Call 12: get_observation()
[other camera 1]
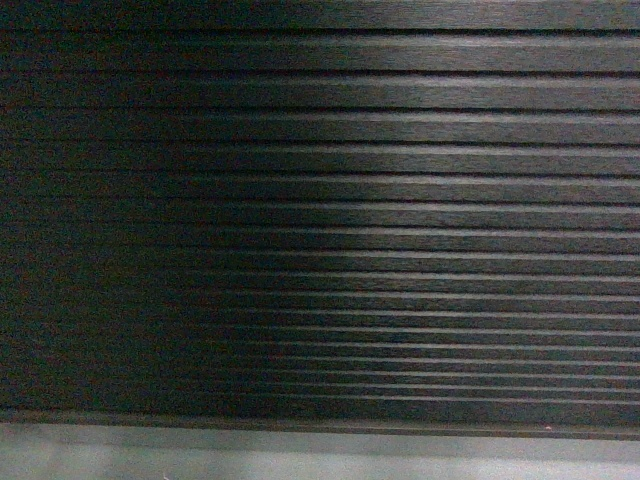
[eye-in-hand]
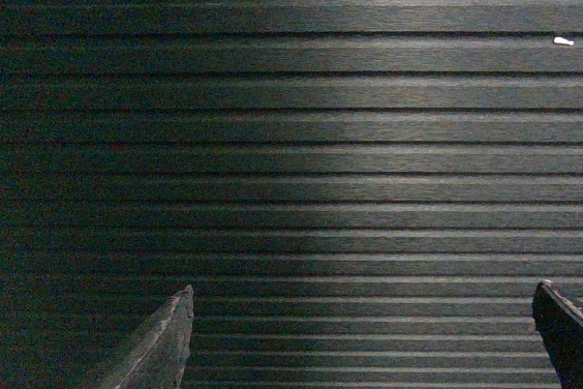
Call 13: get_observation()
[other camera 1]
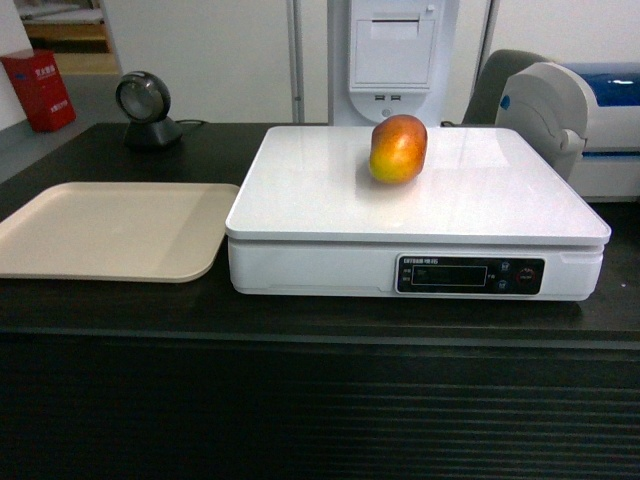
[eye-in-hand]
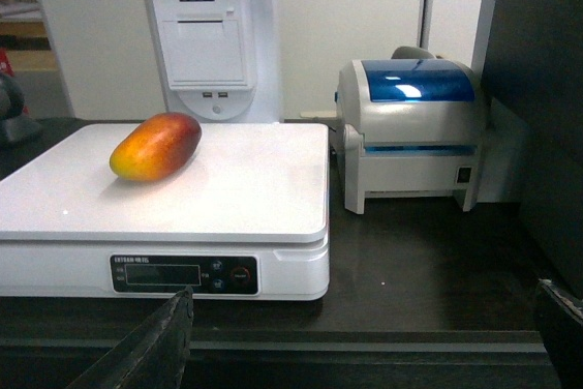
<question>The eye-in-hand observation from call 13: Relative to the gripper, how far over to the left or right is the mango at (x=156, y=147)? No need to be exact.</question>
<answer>I'd say 18 centimeters to the left.</answer>
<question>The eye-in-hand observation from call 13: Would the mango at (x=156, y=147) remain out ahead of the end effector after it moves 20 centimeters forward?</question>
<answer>yes</answer>
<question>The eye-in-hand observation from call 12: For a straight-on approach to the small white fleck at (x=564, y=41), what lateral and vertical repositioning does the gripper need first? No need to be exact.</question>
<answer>13 centimeters to the right and 3 centimeters up to line up with the small white fleck at (x=564, y=41).</answer>
